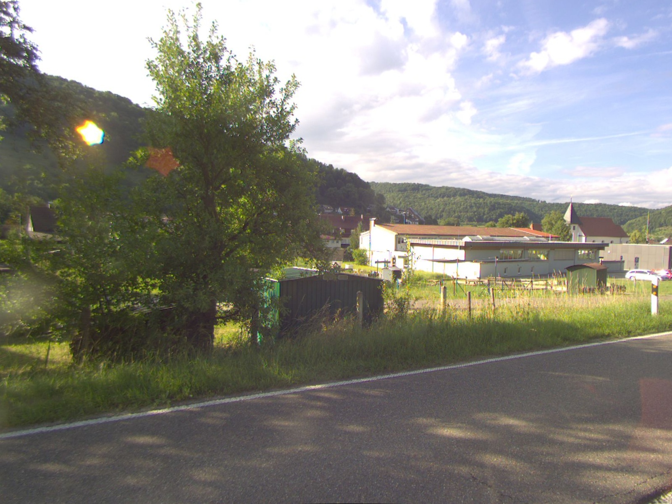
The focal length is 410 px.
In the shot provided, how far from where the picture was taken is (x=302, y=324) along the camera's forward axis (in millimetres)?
8693

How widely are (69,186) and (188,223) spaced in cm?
157

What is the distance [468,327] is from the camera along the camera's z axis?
6815mm

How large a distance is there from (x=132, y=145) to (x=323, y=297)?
452 centimetres

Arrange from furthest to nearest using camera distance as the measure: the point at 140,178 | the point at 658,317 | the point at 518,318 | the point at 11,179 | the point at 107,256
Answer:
the point at 658,317 > the point at 518,318 > the point at 140,178 > the point at 11,179 > the point at 107,256

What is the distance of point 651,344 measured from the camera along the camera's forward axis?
6762 mm

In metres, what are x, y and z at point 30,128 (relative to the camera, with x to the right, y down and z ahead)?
(-5.32, -2.07, 7.46)

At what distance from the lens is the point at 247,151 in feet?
20.6

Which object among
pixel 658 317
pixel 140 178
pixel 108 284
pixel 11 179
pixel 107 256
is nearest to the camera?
pixel 107 256

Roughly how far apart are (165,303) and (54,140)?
4.00 metres

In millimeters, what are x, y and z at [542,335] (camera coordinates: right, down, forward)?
(3622, 1411, 7082)

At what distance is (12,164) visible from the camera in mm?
5332

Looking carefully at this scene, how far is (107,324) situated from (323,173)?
162 inches

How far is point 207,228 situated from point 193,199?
1786mm

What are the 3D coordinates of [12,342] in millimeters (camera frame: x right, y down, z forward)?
(-8663, 2325, 11442)

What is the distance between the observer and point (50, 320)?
6.27m

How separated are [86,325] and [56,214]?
1709 millimetres

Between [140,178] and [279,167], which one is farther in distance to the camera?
[279,167]

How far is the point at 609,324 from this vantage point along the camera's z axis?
8101 mm

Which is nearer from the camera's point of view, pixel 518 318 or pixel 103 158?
pixel 103 158

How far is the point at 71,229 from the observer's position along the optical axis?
19.5ft

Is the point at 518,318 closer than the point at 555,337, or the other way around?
the point at 555,337

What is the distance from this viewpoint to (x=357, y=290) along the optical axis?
8354 millimetres
